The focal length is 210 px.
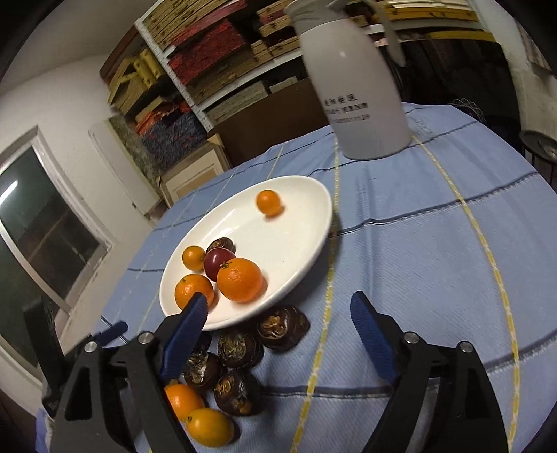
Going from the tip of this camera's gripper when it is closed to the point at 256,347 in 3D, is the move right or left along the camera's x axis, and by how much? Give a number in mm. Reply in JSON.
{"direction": "left", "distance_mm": 22}

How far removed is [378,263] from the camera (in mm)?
178

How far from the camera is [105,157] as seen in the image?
1.056 m

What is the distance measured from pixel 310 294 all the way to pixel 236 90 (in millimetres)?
1272

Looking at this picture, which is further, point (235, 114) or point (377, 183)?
point (235, 114)

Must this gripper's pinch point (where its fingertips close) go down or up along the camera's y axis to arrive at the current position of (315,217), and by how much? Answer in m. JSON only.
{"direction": "up", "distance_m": 0.060}

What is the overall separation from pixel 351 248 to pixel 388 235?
0.133 feet

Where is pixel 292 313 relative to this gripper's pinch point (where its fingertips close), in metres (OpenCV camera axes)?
(0.009, 0.025, 0.038)

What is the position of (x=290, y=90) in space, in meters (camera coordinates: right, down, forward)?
(0.053, -0.755, 0.911)

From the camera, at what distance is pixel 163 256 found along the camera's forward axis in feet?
1.449

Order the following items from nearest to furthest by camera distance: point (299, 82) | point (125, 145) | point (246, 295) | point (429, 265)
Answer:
point (429, 265) < point (246, 295) < point (299, 82) < point (125, 145)

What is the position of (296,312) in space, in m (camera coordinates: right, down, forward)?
(0.014, 0.061, 0.169)

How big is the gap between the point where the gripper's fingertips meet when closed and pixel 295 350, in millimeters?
65

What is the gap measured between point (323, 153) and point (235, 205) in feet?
0.674

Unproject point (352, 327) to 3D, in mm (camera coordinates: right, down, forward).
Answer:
(56, 70, 150)

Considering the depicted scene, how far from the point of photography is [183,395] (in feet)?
0.439

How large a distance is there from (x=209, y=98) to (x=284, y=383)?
1.335 metres

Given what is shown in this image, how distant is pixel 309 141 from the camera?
1.627 ft

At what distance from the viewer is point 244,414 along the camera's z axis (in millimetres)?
118

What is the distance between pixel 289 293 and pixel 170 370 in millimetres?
152

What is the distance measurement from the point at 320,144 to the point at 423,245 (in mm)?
363

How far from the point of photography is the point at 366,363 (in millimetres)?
123

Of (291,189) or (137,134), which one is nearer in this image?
(291,189)

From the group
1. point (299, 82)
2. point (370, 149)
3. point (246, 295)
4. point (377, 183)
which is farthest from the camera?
point (299, 82)

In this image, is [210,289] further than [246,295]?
Yes

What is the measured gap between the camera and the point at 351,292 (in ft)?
0.571

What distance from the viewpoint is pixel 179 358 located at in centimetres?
7.3
